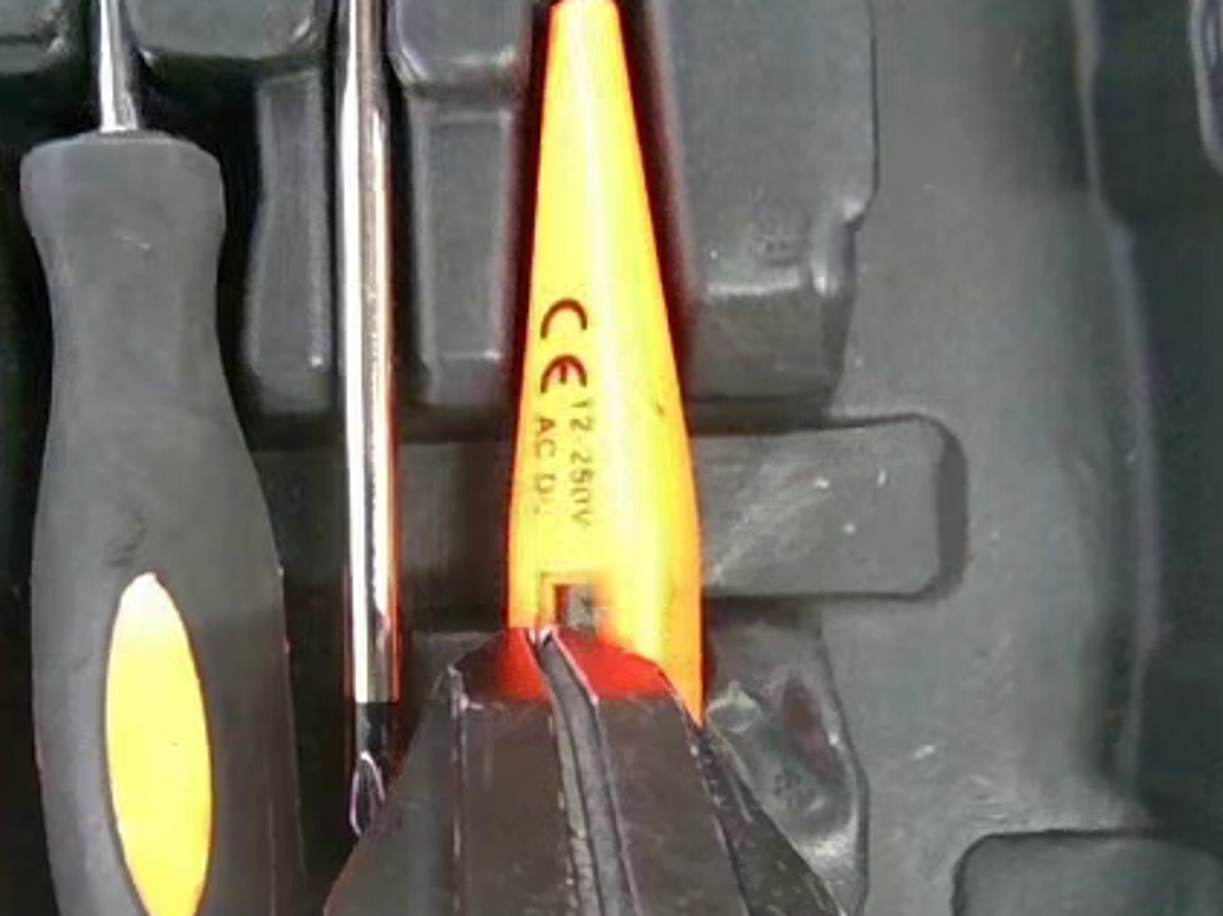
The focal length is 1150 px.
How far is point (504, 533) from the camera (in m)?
0.12
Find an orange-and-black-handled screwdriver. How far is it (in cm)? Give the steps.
Position in the image: (154, 576)
Endpoints: (41, 495), (254, 479)
Apparent span = sqrt((254 - 41)**2 + (495 - 479)**2) = 214 px
Physical span ~ 1.9 cm
Distance = focal length * physical span / apparent span = 1150 * 1.9 / 214 = 10.2 cm
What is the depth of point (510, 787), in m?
0.07
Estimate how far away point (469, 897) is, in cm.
6.2
